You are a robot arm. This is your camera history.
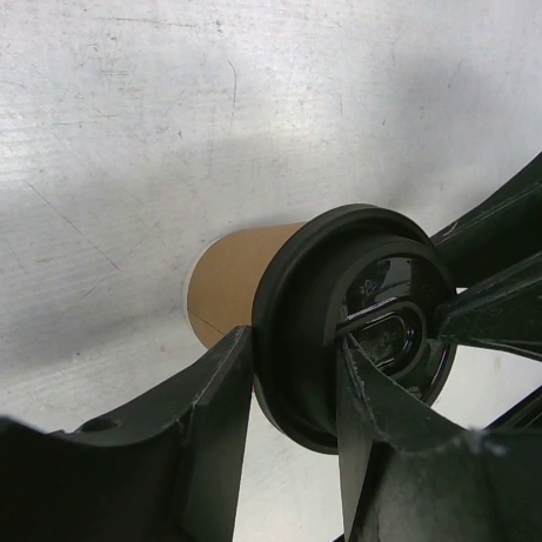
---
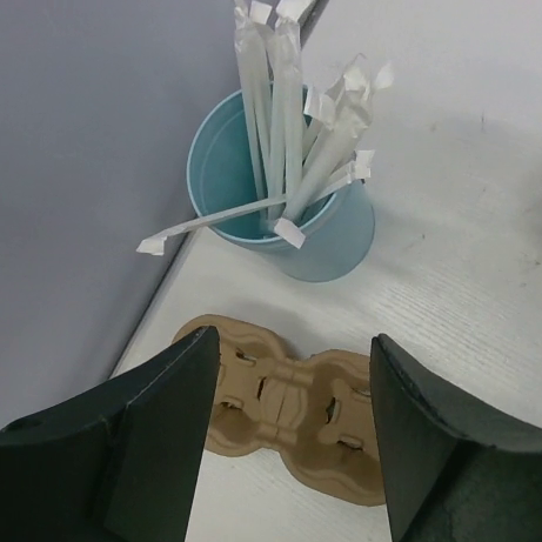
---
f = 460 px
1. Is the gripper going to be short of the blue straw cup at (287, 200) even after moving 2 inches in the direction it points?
yes
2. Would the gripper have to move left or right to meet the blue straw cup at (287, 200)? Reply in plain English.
From what I can see, left.
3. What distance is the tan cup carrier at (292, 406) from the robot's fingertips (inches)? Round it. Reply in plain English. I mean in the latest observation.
It's 9 inches.
